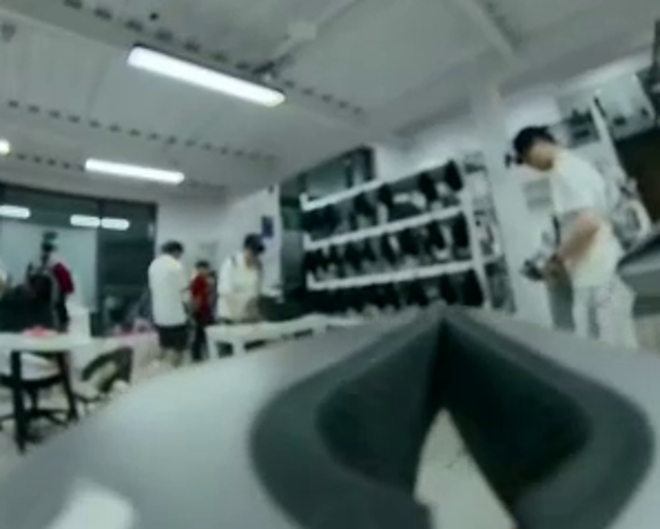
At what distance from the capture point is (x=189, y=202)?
569.7 cm

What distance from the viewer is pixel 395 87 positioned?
3.013 meters

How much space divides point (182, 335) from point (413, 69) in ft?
12.663

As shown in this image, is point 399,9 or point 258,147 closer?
point 399,9

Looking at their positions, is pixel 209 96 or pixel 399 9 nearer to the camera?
pixel 399 9

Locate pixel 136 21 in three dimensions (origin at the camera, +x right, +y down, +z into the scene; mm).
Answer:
(-1512, -1541, 1930)

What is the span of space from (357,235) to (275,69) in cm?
164.7

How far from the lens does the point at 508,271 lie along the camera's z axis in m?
2.557

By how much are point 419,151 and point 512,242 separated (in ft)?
10.954

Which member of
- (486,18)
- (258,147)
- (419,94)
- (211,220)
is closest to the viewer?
(486,18)

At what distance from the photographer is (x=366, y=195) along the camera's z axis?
9.692ft

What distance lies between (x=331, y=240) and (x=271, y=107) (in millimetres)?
1525

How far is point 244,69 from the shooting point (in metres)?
2.619

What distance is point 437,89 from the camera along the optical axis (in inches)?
110.47

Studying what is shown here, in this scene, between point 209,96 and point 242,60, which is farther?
point 209,96

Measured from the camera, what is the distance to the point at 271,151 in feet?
15.144

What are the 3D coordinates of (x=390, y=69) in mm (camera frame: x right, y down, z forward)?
(492, -1770, 2684)

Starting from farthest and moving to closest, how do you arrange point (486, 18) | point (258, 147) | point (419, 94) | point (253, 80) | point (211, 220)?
point (211, 220)
point (258, 147)
point (419, 94)
point (253, 80)
point (486, 18)

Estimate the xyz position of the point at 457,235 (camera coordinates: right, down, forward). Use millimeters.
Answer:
(920, -179, 2361)

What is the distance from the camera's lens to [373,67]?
2.643 meters

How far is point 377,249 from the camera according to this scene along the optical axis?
2.925m

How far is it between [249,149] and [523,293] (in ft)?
12.356

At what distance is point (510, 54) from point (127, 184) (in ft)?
18.351
